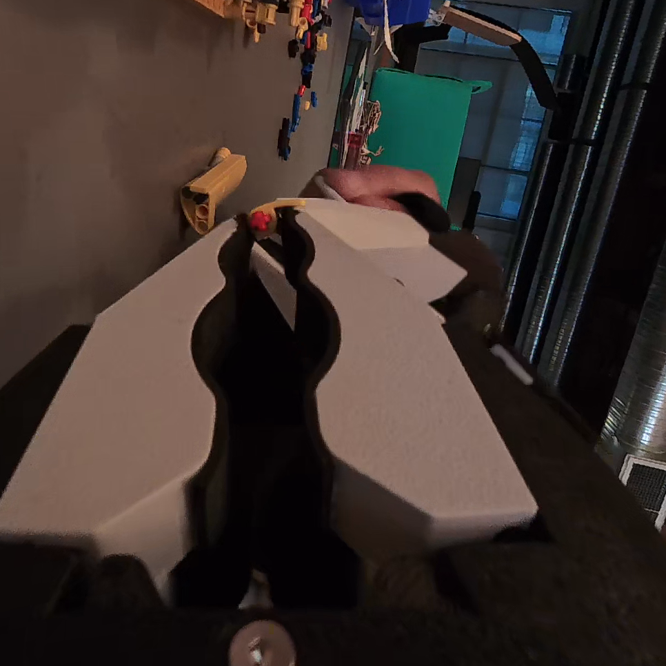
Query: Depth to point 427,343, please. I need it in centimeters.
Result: 9.4 cm
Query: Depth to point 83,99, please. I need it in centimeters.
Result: 15.5 cm
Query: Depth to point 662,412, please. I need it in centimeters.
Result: 383.2 cm
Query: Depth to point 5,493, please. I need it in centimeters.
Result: 6.6 cm
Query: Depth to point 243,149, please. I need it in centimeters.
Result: 34.3 cm
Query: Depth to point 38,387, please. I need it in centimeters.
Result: 7.9 cm
